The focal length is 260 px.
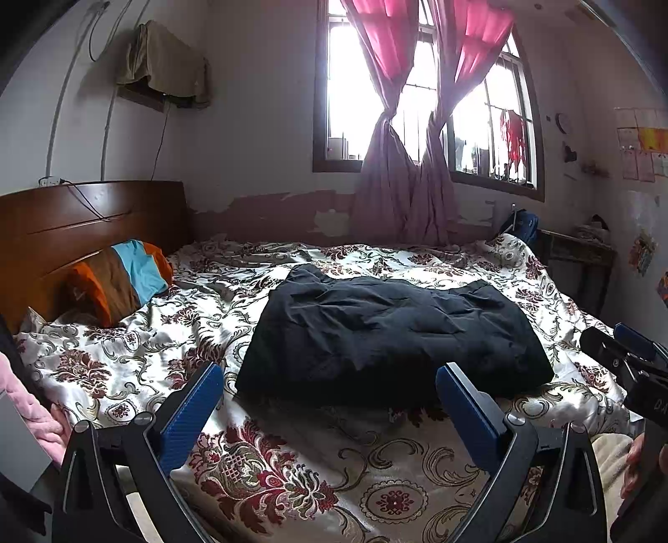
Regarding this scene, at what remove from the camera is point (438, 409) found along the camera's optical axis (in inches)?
12.48

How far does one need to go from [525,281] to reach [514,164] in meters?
1.039

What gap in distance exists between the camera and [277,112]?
137.8 centimetres

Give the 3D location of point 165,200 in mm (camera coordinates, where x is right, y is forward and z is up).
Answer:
(-966, 1216, 528)

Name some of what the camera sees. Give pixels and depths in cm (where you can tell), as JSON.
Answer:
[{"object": "bedspread", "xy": [292, 468], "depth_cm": 24.8}, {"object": "wooden headboard", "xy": [84, 226]}, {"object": "folded black garment", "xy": [388, 334], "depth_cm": 35.8}]

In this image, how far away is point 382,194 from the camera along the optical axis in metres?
1.467

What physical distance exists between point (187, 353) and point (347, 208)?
1307mm

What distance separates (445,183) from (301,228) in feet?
3.172

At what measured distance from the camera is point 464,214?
148.3 centimetres

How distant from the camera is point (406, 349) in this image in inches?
13.19

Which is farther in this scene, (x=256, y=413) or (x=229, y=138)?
(x=229, y=138)

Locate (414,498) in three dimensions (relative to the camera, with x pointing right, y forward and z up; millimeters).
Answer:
(101, 220, -250)

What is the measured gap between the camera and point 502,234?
1.314m

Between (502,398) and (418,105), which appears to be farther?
(418,105)

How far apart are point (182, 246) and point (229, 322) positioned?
119.5cm

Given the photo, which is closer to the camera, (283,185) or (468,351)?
(468,351)

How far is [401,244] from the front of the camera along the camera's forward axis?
150.1 centimetres

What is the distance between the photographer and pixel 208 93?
1.301m
